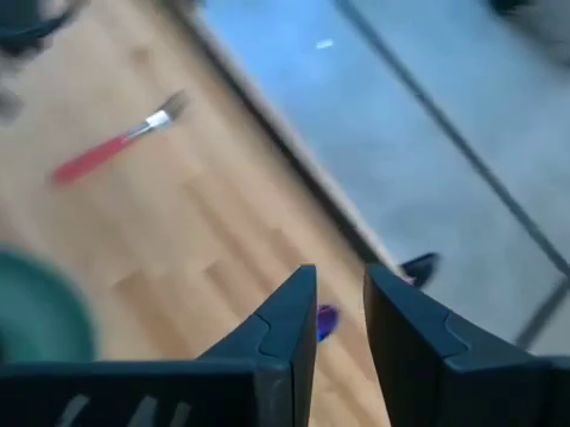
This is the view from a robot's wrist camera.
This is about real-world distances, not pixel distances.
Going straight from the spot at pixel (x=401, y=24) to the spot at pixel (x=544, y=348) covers 186cm.
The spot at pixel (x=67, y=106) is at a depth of 52cm.
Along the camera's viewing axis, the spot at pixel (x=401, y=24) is 223cm out.
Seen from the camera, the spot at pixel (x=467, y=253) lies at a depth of 172cm.
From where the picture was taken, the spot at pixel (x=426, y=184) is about 181cm away.
